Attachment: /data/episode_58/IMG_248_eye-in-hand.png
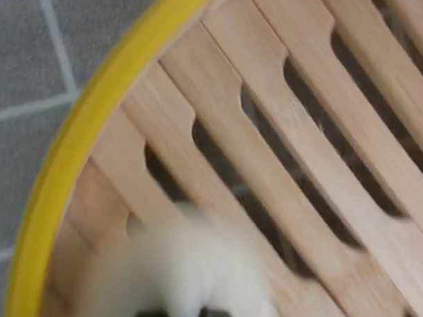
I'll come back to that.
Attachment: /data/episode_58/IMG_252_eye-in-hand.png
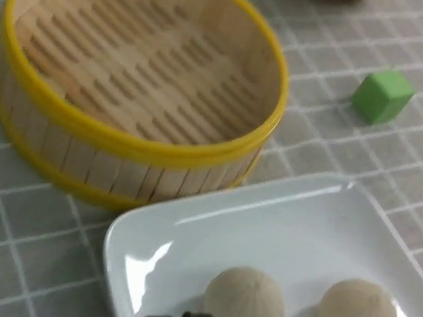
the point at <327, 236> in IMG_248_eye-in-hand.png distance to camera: 16.8 cm
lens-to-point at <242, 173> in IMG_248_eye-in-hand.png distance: 16.5 cm
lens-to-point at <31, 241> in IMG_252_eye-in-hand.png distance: 41.0 cm
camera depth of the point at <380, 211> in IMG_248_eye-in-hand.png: 17.1 cm
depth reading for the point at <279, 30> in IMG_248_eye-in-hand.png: 16.6 cm
